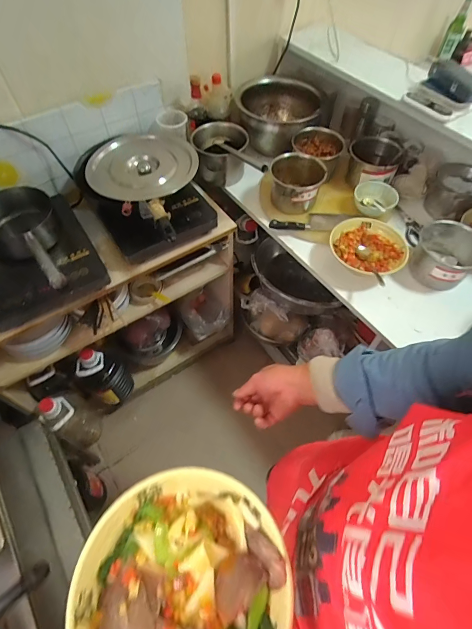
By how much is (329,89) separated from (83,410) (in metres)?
1.33

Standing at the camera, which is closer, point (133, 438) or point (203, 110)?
point (203, 110)

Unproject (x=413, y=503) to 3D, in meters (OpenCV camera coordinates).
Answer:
(0.135, 0.144, 0.265)

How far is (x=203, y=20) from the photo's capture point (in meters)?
0.99

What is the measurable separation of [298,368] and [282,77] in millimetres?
1041

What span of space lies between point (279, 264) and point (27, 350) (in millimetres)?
821

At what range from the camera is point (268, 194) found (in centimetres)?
100.2

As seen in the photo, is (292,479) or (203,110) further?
(203,110)

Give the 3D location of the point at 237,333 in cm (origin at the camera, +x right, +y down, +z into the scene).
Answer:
(0.7, 8.2, 149.7)

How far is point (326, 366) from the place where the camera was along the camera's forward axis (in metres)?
0.55

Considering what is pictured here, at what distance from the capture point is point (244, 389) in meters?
0.60

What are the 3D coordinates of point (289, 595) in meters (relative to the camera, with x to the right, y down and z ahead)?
(0.049, 0.256, 0.318)

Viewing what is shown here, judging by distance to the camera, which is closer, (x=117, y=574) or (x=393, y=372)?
(x=117, y=574)

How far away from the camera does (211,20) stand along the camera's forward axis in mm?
976

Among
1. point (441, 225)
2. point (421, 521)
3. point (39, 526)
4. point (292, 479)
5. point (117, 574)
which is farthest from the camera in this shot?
point (441, 225)

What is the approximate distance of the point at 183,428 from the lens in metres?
1.45

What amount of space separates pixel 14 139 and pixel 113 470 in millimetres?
1113

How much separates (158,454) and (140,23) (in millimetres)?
1383

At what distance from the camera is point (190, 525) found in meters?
0.35

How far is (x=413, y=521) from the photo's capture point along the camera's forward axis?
0.26 meters

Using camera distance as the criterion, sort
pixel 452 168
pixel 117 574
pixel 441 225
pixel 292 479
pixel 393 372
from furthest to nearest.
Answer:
pixel 452 168 > pixel 441 225 > pixel 292 479 > pixel 393 372 > pixel 117 574

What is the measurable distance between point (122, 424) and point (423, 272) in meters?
1.16

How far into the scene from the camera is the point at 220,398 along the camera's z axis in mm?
1515
